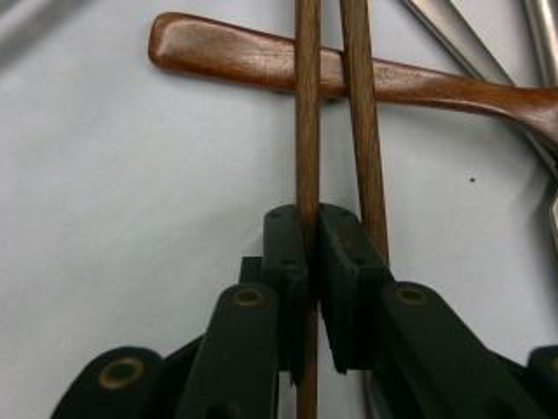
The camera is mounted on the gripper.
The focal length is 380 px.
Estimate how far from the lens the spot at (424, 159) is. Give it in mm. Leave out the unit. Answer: 118
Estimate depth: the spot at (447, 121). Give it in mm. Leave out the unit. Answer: 119
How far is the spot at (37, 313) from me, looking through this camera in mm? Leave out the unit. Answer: 101
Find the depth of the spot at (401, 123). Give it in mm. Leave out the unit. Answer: 117
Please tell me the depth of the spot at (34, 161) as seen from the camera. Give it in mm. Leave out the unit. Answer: 102
